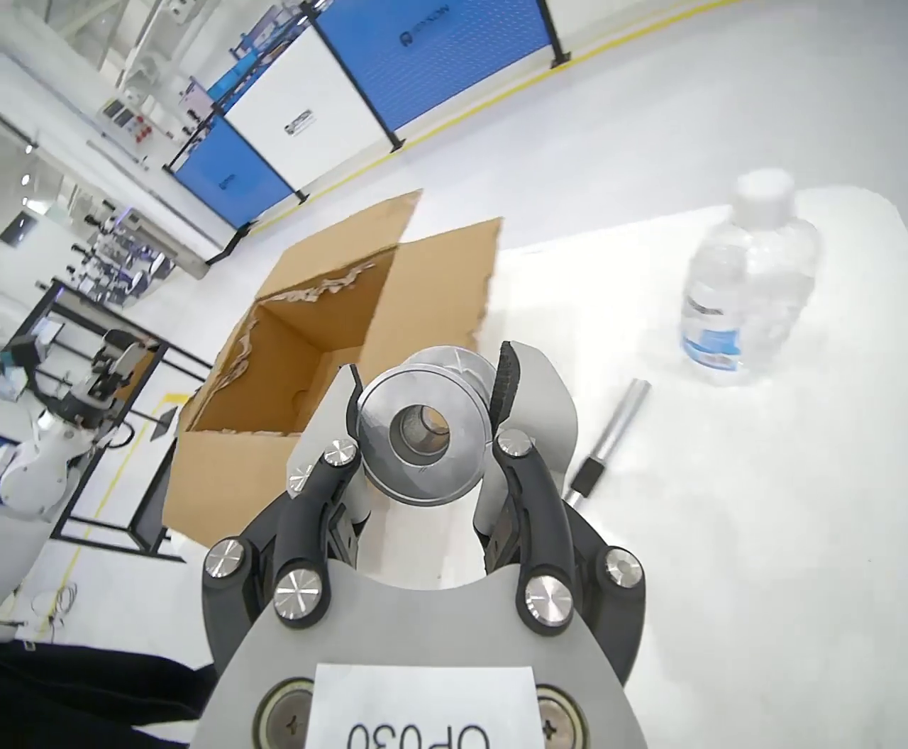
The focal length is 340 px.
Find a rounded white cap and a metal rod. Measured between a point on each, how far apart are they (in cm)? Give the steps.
Rounded white cap: at (764, 193), depth ≈ 16.5 cm
Metal rod: at (591, 472), depth ≈ 29.9 cm
Gap in the image plane ≈ 19.3 cm
Depth gap = 29.9 - 16.5 = 13.4 cm
Total distance = sqrt(gap in the image plane^2 + depth gap^2) = sqrt(19.3^2 + 13.4^2) = 23.5 cm
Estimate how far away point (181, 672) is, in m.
0.81
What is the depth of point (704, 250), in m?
0.21
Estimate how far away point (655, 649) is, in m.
0.23
